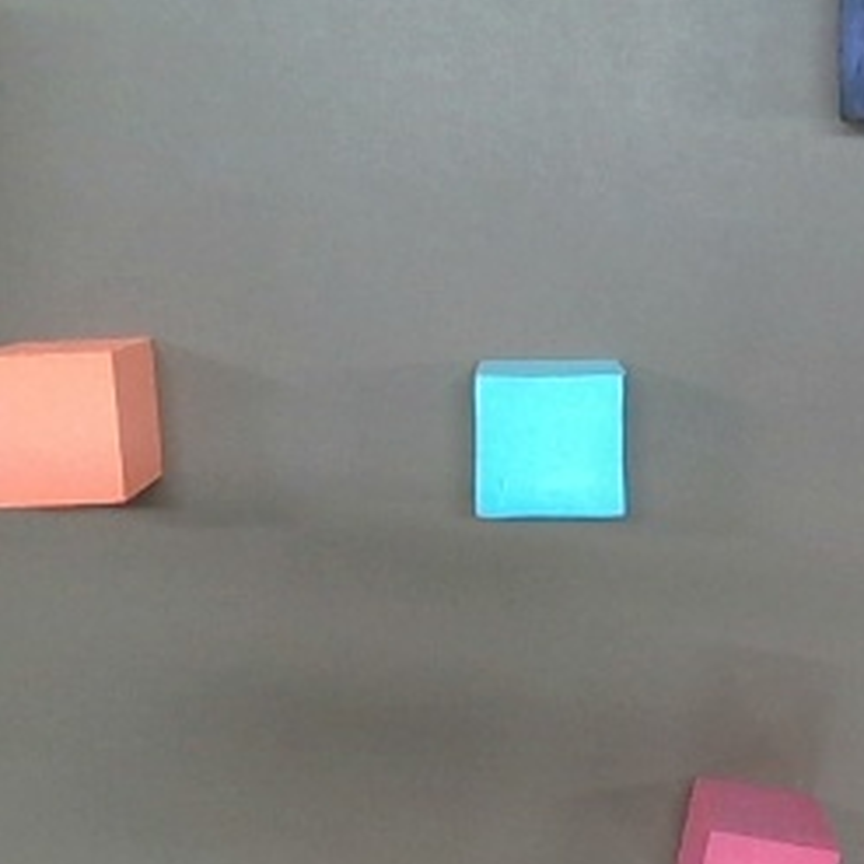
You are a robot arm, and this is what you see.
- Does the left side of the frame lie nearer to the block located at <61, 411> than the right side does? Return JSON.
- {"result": "yes"}
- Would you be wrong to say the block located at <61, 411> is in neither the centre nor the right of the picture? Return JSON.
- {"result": "no"}
